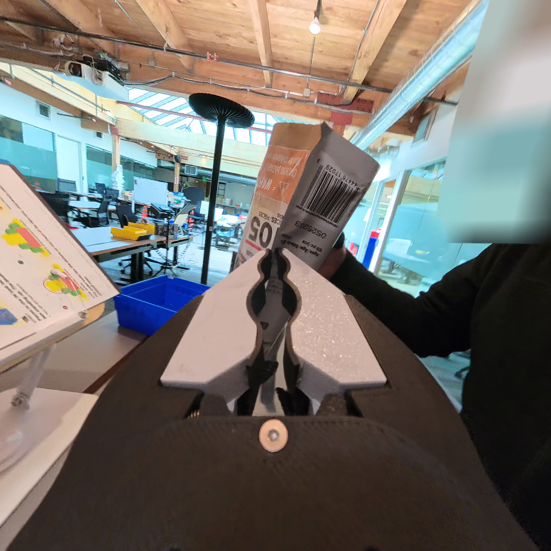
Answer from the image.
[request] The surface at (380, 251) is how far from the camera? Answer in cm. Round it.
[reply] 426 cm.
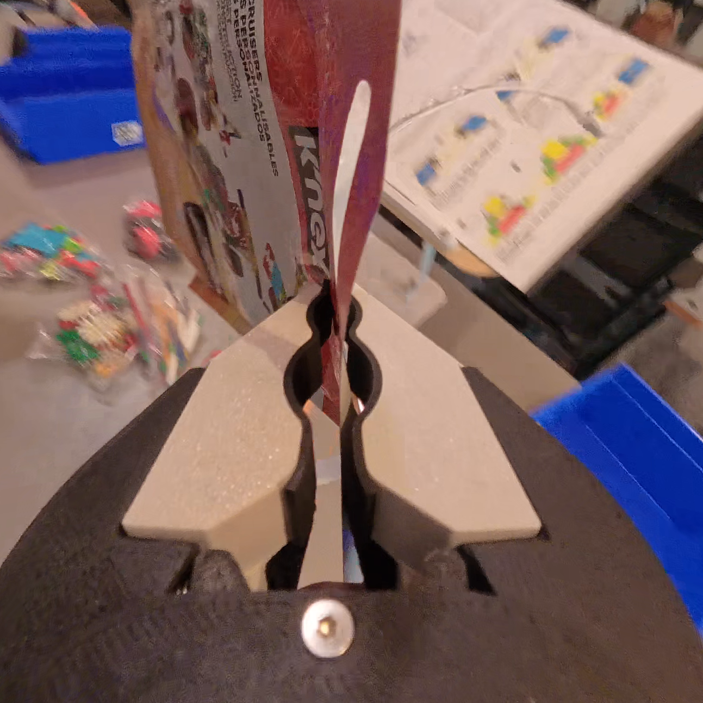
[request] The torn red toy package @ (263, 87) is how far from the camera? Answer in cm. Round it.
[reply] 13 cm.
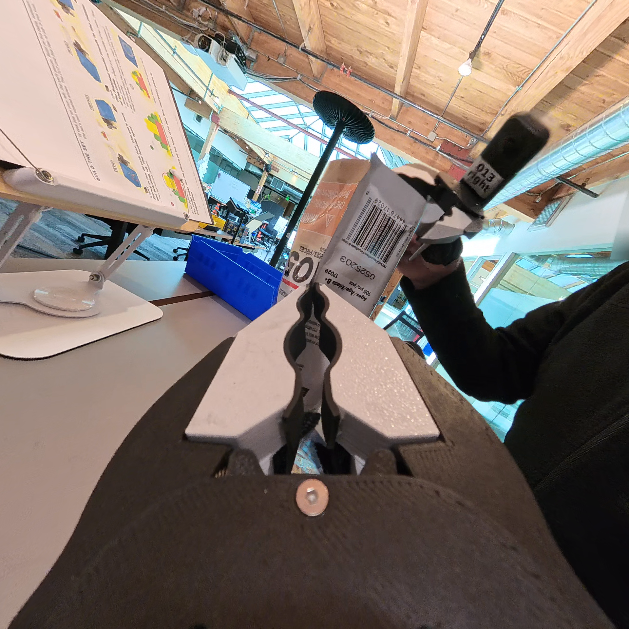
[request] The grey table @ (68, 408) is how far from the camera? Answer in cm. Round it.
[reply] 25 cm.
